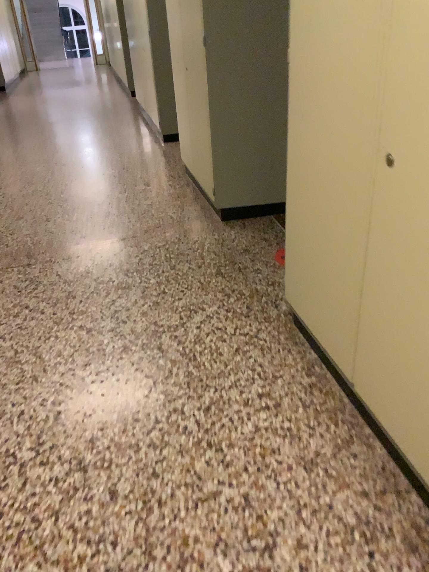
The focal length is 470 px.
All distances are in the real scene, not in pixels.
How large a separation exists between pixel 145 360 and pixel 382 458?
105 cm

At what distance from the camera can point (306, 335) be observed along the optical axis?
81.7 inches

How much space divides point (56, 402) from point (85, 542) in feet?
2.12

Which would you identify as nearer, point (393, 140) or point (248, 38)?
point (393, 140)

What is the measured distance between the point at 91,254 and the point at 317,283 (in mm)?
1756

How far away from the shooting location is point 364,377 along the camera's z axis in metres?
1.55

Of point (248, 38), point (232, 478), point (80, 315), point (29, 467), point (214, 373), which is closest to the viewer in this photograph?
point (232, 478)

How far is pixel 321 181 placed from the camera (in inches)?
63.1

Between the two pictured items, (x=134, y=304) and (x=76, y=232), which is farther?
(x=76, y=232)

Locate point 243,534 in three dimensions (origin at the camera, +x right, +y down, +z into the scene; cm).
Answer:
(9, 74, 137)

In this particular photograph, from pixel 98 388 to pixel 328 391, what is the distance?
0.93 meters

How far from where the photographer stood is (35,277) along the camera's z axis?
2869 mm

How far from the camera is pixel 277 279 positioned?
262 centimetres

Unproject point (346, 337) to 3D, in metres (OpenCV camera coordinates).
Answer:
(0.45, 0.20, 1.62)

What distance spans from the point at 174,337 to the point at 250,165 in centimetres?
148

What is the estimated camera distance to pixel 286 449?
1.62 m

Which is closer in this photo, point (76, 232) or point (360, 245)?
point (360, 245)

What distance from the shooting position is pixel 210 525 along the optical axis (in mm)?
1402

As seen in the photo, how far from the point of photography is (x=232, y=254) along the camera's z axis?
9.57 feet

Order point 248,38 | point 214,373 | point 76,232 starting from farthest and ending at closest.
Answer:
point 76,232 → point 248,38 → point 214,373

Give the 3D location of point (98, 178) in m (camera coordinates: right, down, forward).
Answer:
(-1.09, -0.96, 4.47)

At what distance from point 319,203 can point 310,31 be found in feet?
1.79

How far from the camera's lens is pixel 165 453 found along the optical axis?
1646 mm
